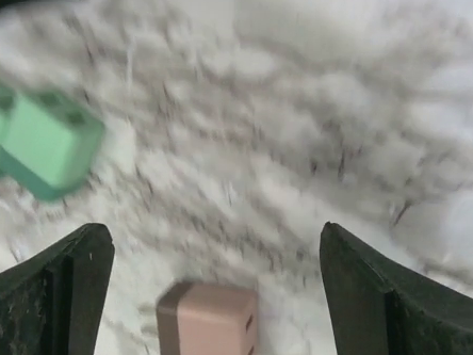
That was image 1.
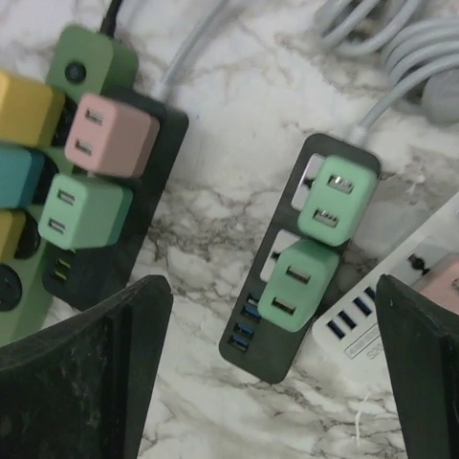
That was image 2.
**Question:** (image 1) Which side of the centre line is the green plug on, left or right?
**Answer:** left

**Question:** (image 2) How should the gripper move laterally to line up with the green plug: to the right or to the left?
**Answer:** right

